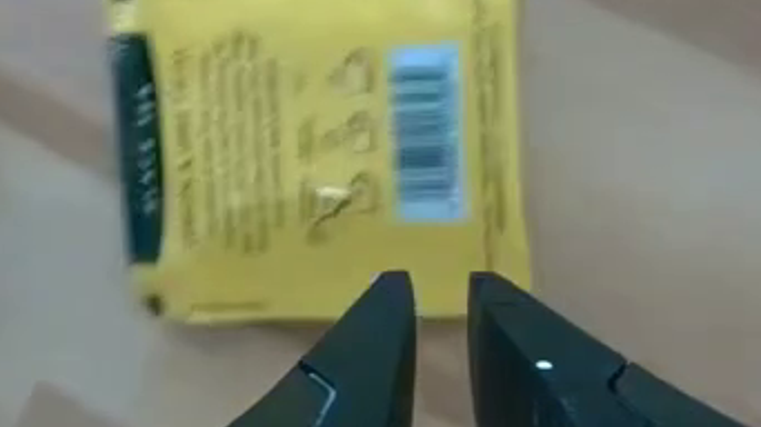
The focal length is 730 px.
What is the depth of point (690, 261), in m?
0.126
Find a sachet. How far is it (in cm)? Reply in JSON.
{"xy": [314, 132], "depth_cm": 13.0}
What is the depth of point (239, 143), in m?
0.132
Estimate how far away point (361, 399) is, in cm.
6.7
